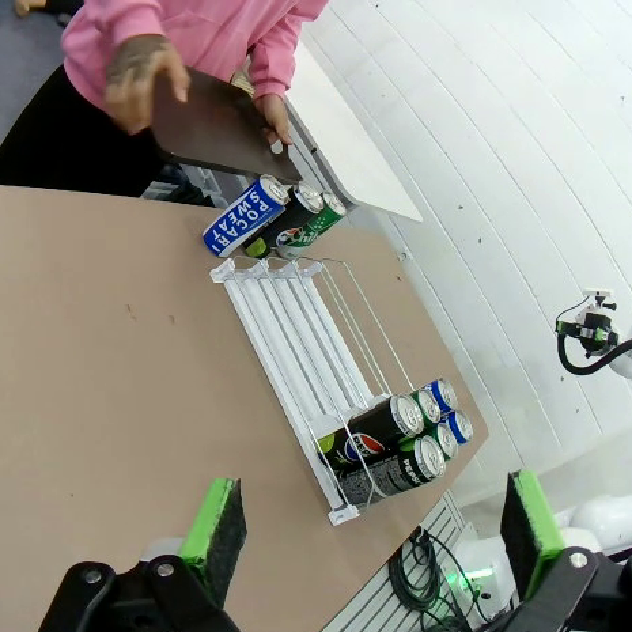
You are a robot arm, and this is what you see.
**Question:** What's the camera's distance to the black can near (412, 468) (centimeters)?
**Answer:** Estimated at 54.8 centimeters.

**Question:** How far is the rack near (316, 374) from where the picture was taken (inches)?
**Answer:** Somewhere near 28.4 inches.

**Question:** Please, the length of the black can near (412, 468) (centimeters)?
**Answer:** 13.4 centimeters or so.

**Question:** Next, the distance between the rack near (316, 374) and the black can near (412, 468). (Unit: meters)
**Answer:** approx 0.226 meters

